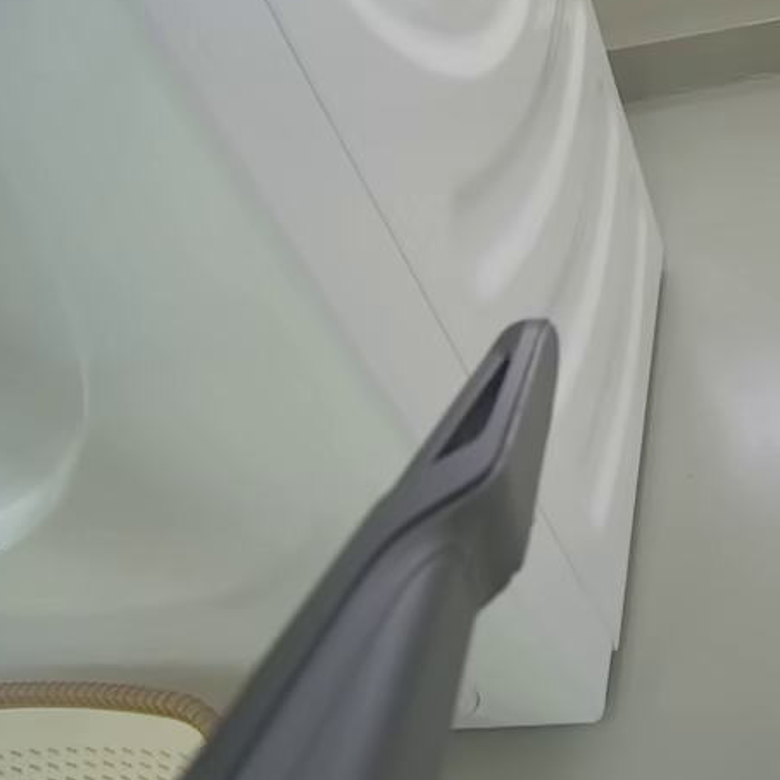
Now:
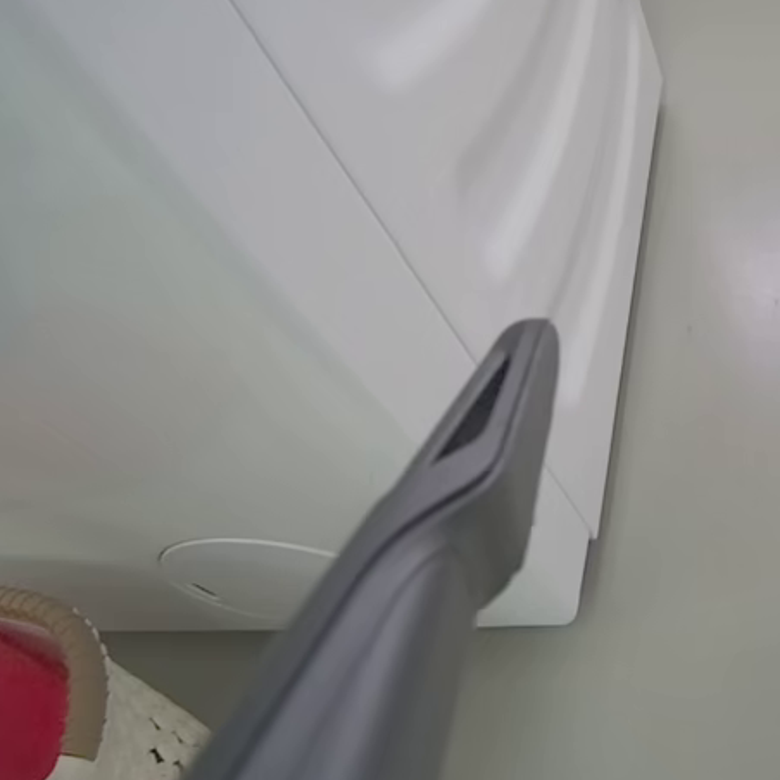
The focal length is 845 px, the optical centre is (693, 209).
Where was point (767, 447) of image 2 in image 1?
[762, 571]
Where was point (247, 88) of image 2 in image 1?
[409, 302]
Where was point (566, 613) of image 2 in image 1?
[593, 712]
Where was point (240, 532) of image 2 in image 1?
hidden
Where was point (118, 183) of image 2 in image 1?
[341, 371]
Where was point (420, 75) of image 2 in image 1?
[501, 276]
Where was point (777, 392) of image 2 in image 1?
[769, 523]
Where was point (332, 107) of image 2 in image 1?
[452, 308]
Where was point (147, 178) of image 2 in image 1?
[359, 367]
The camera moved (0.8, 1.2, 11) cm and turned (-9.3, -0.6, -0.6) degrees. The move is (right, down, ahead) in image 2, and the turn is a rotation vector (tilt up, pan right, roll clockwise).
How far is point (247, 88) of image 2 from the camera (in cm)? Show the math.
In image 1: (409, 302)
Lens distortion: small
With the camera's turn undone = (409, 302) rotated by (9.3, 0.6, 0.6) degrees = (420, 161)
Disparity in x = 420 - 247 = 173 px
Pixels from centre = 420 - 693 = -273 px
Depth = (focal length * move right - pixels from centre * move ahead) / disparity = (845 * 0.8 - (-273) * 11) / 173 = (676 - (-3003)) / 173 = 3679 / 173 = 21.3 cm
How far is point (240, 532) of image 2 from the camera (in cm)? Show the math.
In image 1: hidden, so can't triangulate
Depth by eye ~ 31.2 cm
